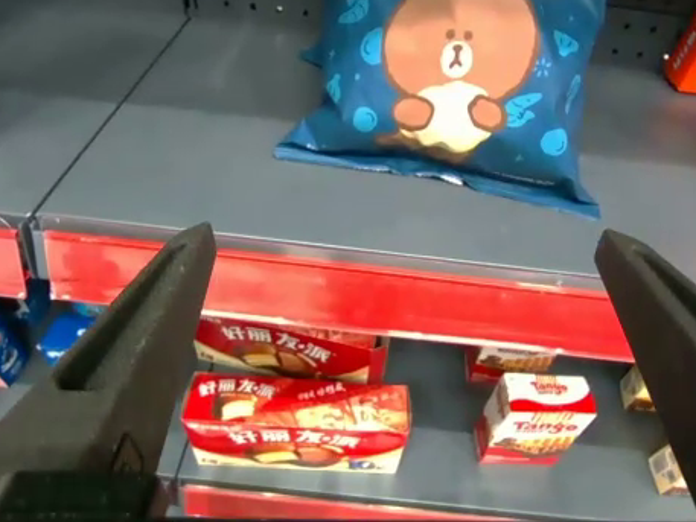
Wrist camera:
Which of the surface at column 366, row 273 and the surface at column 101, row 458 is at the front, depth-wise?
The surface at column 101, row 458, it seems.
Can you tell if the surface at column 695, row 89 is more than 100 centimeters away from the camera? Answer yes or no.
no
Estimate the camera's range to the surface at column 489, row 242. Answer in cm. No need to be exact.
That's 29 centimeters.
